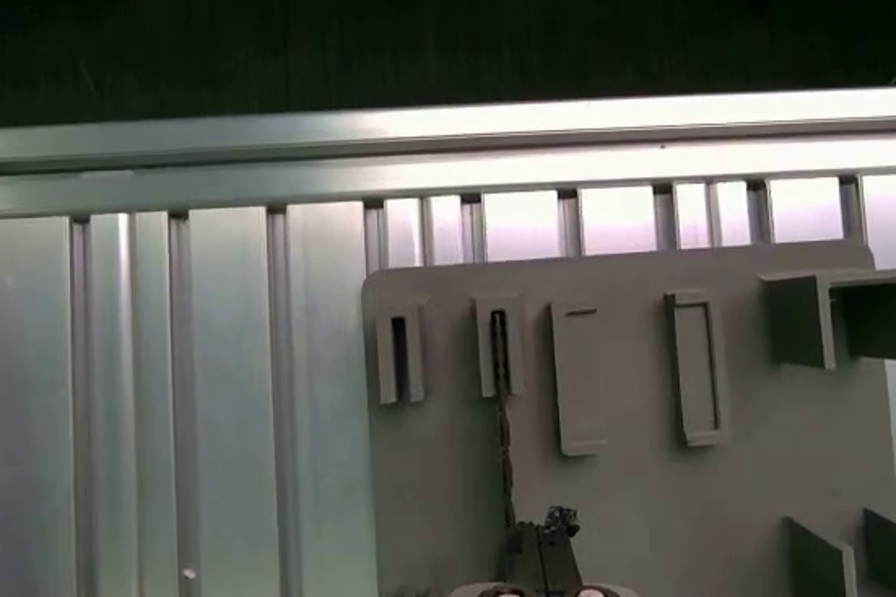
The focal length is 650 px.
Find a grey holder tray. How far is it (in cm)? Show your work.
Position in the image: (696, 404)
Edge pixels: (374, 475), (891, 446)
Size in pixels = √((891 - 374)² + (475 - 446)²) = 518 px
True size ≈ 20.6 cm
Depth = focal length × true size / size in pixels = 650 × 20.6 / 518 = 25.8 cm
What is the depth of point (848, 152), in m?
0.269
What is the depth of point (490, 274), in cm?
25.5
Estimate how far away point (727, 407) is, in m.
0.246
